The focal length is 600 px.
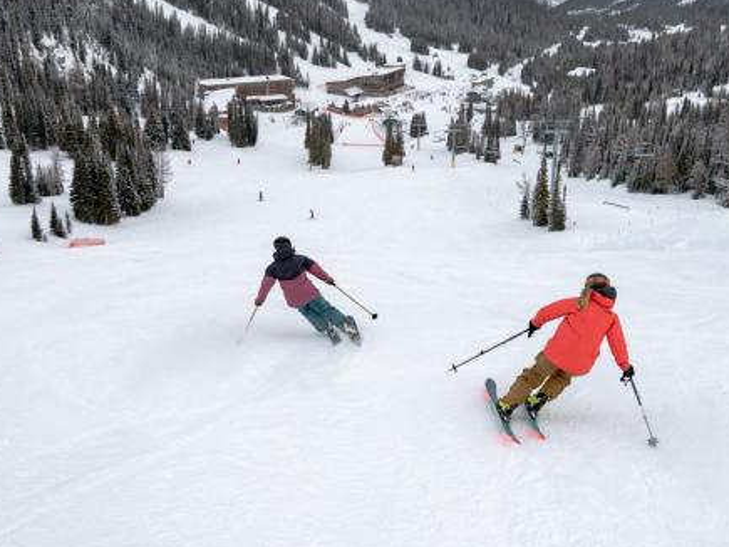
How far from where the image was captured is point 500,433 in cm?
755

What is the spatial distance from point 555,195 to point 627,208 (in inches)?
776

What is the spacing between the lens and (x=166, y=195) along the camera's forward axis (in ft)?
237

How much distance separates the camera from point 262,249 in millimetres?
20245

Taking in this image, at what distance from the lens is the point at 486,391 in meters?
8.47

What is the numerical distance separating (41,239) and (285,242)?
5316 centimetres

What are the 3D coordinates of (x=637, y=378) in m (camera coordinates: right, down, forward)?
(4.16, 1.59, 8.93)

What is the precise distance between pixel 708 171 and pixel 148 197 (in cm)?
6748

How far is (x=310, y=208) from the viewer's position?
5784 centimetres

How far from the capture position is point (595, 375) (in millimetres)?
9098

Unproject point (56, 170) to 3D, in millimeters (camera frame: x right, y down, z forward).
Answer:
(-34030, -11786, 71198)

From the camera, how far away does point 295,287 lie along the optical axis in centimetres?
998

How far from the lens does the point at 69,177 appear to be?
7675 centimetres

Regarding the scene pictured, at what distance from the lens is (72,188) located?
208 ft

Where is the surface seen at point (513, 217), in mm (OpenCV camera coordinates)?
(15043, -5579, 58628)
